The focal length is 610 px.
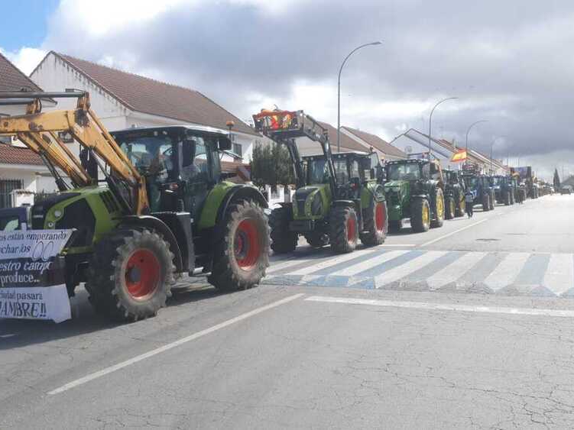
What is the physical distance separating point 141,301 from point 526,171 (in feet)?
223

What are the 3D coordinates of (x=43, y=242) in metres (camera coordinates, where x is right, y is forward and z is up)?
(-2.91, 7.38, -0.33)

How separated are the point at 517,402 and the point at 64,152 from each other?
6781mm

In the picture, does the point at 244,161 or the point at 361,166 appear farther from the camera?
the point at 244,161

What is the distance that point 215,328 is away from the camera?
7.60m

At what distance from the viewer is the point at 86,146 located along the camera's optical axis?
26.5 ft

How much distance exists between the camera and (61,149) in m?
8.67

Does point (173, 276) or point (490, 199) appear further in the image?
point (490, 199)

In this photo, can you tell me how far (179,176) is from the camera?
933cm

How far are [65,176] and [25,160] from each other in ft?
45.9

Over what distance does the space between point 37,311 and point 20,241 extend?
2.88ft

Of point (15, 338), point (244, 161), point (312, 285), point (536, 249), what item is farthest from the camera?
point (244, 161)

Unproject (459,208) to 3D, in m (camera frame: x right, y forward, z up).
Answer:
(8.92, 31.33, 0.36)

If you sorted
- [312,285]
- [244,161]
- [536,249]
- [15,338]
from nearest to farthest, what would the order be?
[15,338]
[312,285]
[536,249]
[244,161]

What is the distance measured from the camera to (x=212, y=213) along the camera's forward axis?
9721 mm

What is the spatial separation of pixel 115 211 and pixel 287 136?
6.47 meters

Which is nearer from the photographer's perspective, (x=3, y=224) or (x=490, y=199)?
(x=3, y=224)

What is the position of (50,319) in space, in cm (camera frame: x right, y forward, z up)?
(-295, 772, -131)

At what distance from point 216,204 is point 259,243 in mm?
1381

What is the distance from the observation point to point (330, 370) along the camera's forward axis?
5.80 metres

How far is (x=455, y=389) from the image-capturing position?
17.0 ft

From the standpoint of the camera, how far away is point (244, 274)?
1025cm

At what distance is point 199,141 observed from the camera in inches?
388
